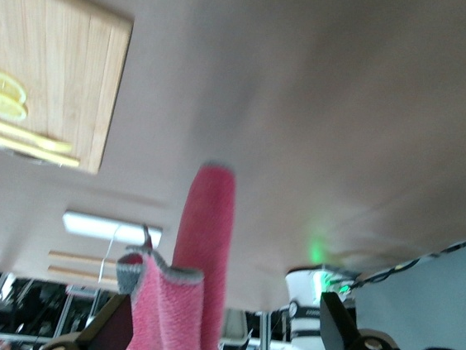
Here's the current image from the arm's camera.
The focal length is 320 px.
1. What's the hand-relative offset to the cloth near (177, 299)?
Left by 3.1 cm, down by 1.4 cm and forward by 2.5 cm.
